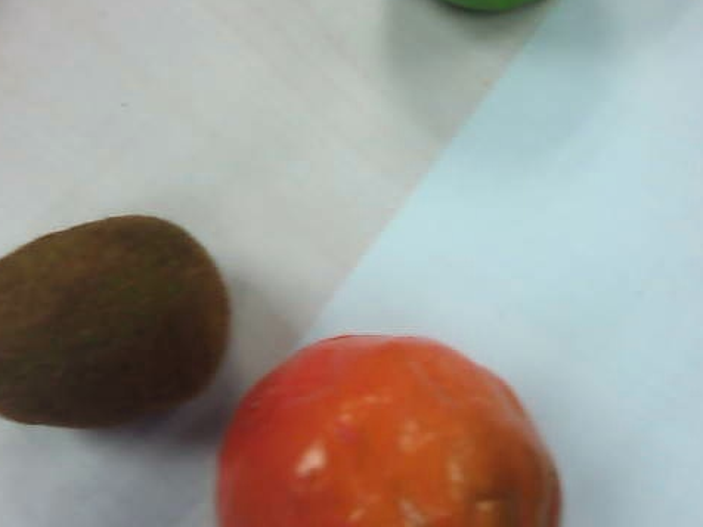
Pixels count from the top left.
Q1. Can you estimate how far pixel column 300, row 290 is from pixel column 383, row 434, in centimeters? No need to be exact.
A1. 9 cm

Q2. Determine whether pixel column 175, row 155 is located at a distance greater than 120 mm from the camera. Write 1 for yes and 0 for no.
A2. 1

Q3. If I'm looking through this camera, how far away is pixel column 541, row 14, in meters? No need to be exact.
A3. 0.24 m

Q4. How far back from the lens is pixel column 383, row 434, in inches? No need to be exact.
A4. 5 in

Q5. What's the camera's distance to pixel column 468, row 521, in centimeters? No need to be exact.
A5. 12 cm

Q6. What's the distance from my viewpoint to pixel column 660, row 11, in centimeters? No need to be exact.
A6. 24 cm

